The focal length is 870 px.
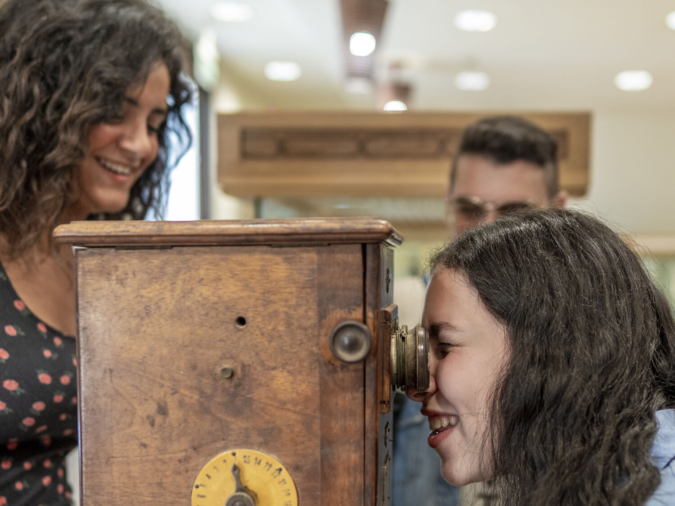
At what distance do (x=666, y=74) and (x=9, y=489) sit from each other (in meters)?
5.49

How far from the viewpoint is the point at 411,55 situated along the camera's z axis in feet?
17.5

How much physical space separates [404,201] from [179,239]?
1739 millimetres

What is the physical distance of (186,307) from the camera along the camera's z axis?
0.85 m

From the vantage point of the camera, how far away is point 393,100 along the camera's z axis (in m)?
4.65

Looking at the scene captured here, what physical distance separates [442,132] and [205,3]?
2511 millimetres

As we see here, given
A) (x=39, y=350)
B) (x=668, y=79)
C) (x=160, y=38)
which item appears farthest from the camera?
(x=668, y=79)

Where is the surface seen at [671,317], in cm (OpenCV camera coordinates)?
(38, 7, 97)

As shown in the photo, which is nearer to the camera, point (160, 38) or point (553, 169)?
point (160, 38)

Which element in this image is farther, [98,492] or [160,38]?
[160,38]

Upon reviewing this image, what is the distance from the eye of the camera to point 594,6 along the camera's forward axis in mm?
4326

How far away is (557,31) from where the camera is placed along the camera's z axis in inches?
189

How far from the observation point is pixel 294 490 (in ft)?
2.74

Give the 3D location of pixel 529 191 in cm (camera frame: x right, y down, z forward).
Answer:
(42, -13, 188)

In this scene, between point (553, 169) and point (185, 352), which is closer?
point (185, 352)

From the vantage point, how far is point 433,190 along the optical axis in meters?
2.35

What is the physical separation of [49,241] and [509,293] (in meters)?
0.65

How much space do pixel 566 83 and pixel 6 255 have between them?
5.45 m

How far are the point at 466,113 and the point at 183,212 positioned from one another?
280 cm

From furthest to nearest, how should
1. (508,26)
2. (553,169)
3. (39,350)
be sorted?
(508,26), (553,169), (39,350)

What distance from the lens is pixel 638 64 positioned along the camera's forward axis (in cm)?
552

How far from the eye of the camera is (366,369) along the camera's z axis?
32.6 inches

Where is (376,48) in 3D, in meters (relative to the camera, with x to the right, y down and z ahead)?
(0.18, -0.90, 3.96)
